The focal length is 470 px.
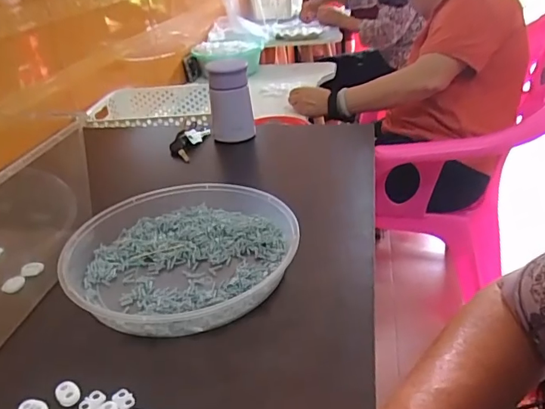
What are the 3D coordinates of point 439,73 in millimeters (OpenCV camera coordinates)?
(395, -310, 1115)

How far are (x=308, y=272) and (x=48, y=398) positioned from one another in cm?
25.9

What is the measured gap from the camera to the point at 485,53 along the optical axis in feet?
3.654

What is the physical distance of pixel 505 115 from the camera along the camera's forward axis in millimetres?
1230

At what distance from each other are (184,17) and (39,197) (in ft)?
5.219

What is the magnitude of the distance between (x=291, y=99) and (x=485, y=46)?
480 millimetres

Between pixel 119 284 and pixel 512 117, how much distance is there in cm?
113.8

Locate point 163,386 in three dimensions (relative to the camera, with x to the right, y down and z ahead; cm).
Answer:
(-8.5, 14.2, 36.8)

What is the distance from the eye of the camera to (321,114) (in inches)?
48.23

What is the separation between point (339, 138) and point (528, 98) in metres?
0.766

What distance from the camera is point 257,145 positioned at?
0.800 meters

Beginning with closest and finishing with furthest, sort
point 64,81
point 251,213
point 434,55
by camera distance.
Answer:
point 251,213 < point 64,81 < point 434,55

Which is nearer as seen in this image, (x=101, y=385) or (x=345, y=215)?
(x=101, y=385)

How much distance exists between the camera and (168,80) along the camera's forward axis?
1684 millimetres

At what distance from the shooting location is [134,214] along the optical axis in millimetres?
565

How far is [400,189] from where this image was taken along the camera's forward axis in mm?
1116

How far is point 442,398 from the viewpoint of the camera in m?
0.268

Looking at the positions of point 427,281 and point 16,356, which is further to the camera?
point 427,281

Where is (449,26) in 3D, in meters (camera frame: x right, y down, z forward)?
(0.420, -0.421, 1.117)

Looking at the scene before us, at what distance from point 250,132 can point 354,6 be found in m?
1.734

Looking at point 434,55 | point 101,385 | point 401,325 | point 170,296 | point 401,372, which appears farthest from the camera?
point 401,325

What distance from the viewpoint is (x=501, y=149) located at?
1014mm

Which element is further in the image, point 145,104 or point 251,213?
point 145,104
